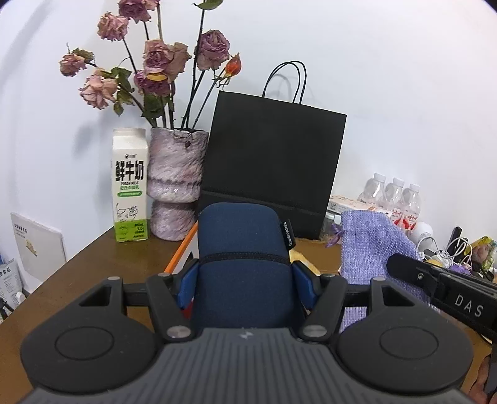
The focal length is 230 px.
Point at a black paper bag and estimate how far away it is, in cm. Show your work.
Pixel: (273, 165)
Edges: (207, 150), (334, 178)
Span in the image = √((334 − 207)² + (178 − 150)²) = 130 px
True span ≈ 24.8 cm
Depth = focal length × true span / span in the image = 230 × 24.8 / 130 = 43.9 cm
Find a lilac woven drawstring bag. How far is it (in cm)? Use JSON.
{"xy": [370, 245], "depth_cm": 18.8}
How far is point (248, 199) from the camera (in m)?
0.452
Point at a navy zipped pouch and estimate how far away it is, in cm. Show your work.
Pixel: (242, 242)
Edges: (198, 267), (289, 263)
Span in the image = √((289 − 198)² + (267 − 263)²) = 91 px
True span ≈ 5.8 cm
Depth = focal length × true span / span in the image = 230 × 5.8 / 91 = 14.7 cm
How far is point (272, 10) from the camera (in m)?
0.420
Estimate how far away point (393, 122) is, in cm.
48.2
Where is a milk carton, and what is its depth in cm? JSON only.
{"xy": [129, 186], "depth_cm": 41.3}
